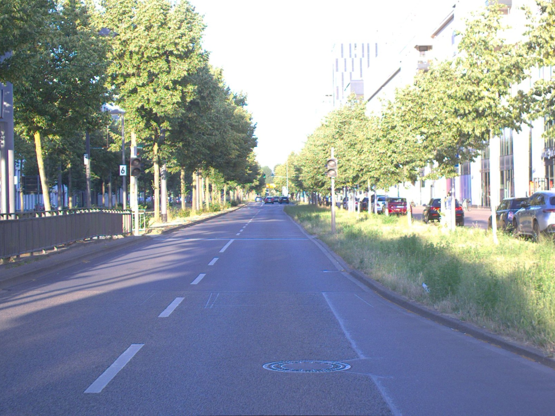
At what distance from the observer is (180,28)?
50582mm

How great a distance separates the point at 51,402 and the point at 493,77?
24.1 meters

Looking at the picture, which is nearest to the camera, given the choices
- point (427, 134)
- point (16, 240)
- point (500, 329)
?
point (500, 329)

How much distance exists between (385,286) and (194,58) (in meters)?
31.2

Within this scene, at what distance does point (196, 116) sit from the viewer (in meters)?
60.3

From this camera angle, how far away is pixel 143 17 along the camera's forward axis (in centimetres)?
4923

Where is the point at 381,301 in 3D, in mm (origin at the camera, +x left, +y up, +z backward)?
(-1544, -1383, -17616)

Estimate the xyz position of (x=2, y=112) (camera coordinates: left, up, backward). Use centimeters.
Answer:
(549, 189, -2377)

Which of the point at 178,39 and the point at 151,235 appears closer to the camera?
the point at 151,235

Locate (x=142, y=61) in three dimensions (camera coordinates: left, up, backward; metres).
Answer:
(5.61, 6.05, -49.25)

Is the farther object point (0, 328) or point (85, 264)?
point (85, 264)

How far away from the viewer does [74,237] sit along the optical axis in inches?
1169

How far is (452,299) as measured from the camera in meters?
16.0

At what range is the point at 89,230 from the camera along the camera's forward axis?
32.0 metres

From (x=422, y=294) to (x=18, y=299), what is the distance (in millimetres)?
5933

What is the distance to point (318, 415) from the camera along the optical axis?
26.9 ft

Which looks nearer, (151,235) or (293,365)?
(293,365)

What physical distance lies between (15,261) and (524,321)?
1269 centimetres

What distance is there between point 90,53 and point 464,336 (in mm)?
18983

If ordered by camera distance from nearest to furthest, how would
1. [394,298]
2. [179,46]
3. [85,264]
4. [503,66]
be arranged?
[394,298]
[85,264]
[503,66]
[179,46]

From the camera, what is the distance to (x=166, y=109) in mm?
49298

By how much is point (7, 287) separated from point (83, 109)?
12509 millimetres

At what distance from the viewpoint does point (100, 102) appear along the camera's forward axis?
30.9 metres
